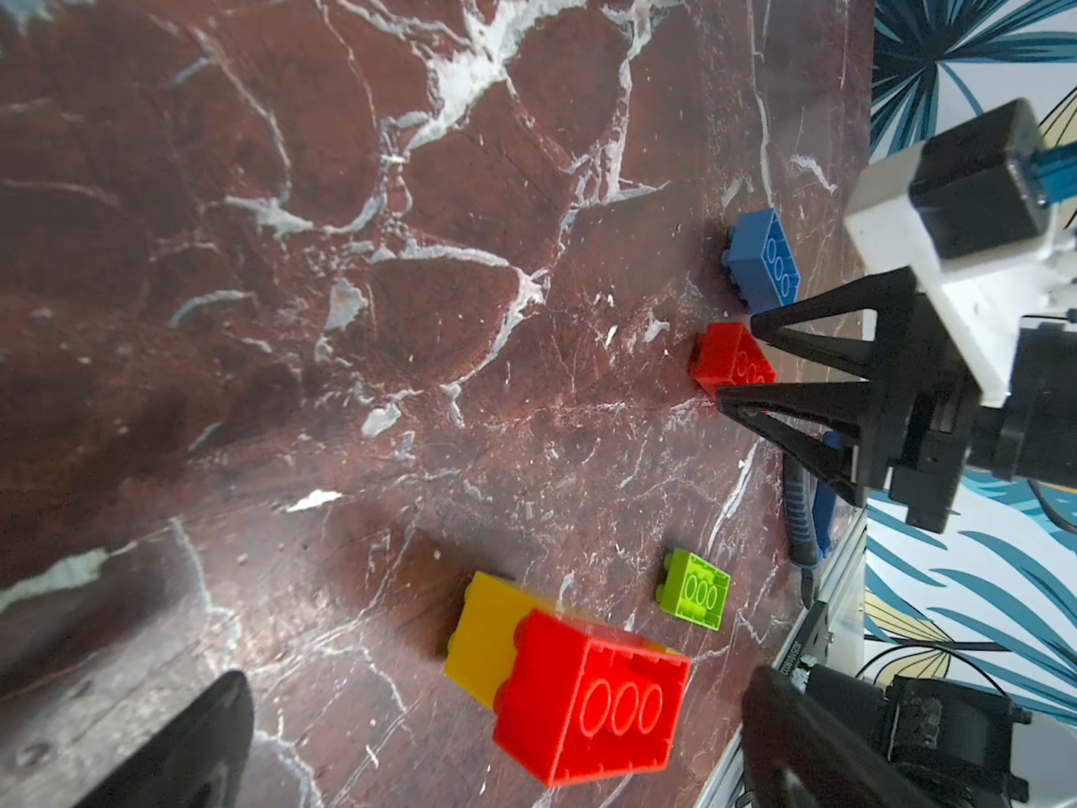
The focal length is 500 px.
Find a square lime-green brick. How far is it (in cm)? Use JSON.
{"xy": [694, 588], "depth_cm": 27.5}
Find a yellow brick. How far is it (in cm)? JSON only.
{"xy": [496, 604], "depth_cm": 15.9}
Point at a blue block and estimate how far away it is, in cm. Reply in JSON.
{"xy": [758, 262], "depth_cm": 28.0}
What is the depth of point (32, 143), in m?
0.091
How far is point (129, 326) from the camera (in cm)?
10.3
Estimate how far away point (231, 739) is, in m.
0.088
